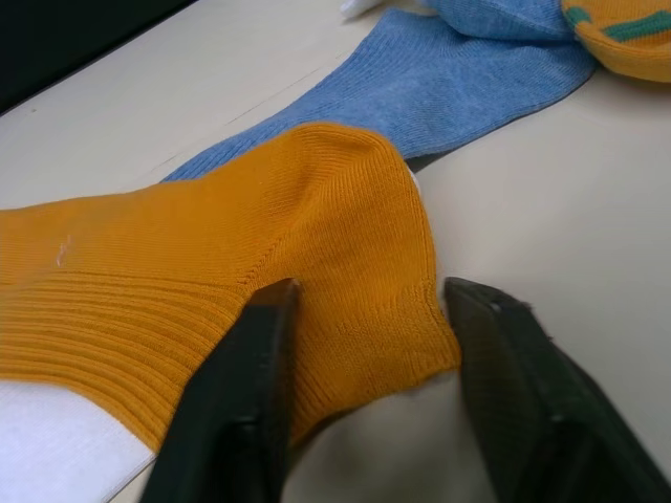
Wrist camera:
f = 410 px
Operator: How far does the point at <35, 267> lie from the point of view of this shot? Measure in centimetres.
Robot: 14.2 cm
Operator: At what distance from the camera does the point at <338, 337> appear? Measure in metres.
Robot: 0.093 m
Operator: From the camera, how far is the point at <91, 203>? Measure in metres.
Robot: 0.155 m
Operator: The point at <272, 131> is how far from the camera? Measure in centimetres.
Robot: 14.5 cm
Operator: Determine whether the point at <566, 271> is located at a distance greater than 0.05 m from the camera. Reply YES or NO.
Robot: YES
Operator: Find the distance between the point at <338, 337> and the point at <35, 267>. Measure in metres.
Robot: 0.116 m
